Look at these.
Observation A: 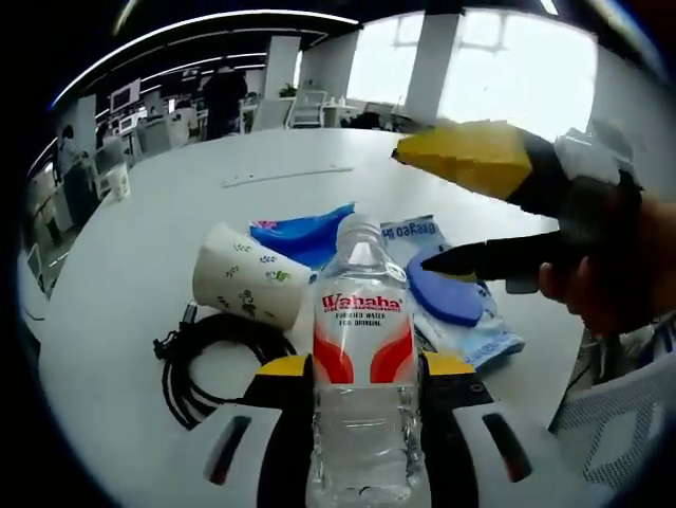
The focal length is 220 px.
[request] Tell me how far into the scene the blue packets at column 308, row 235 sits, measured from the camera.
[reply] 10 inches.
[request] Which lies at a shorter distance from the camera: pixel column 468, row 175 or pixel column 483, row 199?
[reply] Pixel column 468, row 175.
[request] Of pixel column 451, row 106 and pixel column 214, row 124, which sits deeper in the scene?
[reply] Pixel column 451, row 106.
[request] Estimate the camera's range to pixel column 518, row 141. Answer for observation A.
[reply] 2 inches.
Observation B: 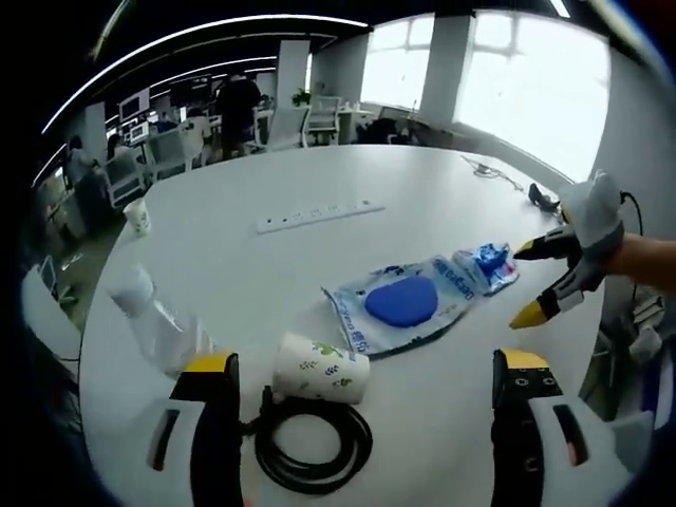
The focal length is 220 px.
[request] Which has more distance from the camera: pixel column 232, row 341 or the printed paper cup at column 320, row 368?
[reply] Pixel column 232, row 341.
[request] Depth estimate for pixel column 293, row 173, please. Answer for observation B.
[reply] 25 inches.
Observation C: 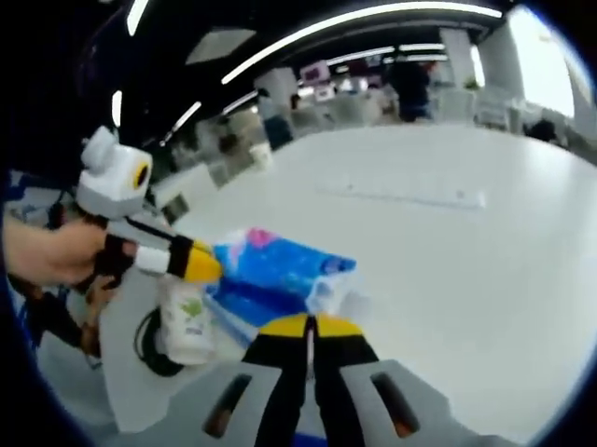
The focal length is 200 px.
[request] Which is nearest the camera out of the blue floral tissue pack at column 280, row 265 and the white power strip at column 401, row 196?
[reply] The blue floral tissue pack.
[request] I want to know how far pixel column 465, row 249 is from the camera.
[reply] 7 inches.
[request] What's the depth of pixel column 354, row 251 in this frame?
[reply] 9 inches.
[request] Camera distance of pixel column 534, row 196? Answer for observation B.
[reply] 31 inches.
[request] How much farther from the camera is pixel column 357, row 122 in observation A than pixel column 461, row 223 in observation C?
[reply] 83 inches.
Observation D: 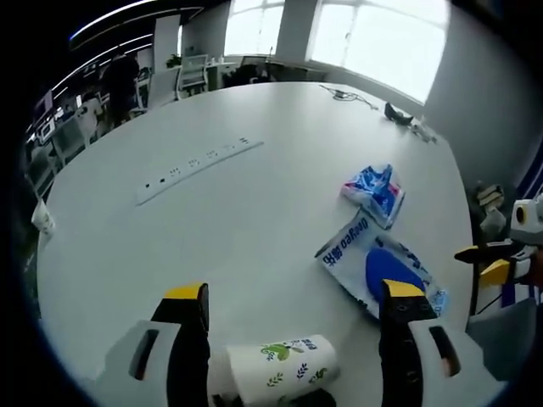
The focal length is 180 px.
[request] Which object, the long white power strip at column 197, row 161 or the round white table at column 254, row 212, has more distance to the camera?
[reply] The long white power strip.
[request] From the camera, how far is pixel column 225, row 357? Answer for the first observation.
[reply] 6 inches.
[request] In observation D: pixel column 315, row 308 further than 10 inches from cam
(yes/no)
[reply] No.
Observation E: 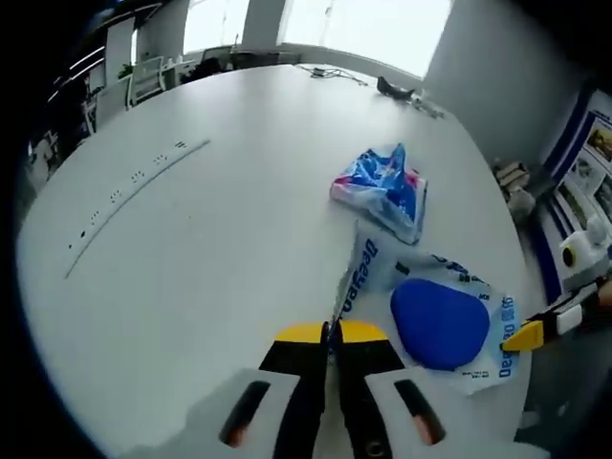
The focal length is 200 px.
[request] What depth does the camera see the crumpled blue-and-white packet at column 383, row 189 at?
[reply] 7 inches.
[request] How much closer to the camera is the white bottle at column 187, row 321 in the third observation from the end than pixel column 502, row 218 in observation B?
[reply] 17 inches.
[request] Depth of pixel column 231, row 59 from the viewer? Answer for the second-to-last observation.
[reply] 96 inches.
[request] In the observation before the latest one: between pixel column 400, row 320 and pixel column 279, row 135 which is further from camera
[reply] Pixel column 279, row 135.
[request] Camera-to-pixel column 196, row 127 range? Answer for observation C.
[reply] 152 inches.
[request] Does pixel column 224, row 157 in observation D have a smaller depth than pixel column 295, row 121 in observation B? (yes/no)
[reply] Yes.
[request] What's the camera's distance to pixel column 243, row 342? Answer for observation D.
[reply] 6 inches.
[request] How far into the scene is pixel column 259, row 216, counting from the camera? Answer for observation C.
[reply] 15 inches.
